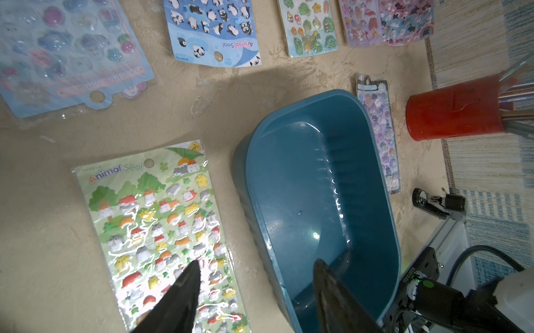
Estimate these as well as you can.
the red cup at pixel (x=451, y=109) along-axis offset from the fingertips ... 25.4 centimeters.
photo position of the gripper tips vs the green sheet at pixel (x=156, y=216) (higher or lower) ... Lower.
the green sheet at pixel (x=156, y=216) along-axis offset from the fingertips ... 6.9 centimeters.
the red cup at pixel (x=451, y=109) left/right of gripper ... Right.
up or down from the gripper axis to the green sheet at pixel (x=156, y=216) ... Down.
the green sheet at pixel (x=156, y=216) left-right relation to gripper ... Left.
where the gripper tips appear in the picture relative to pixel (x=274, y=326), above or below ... Above.
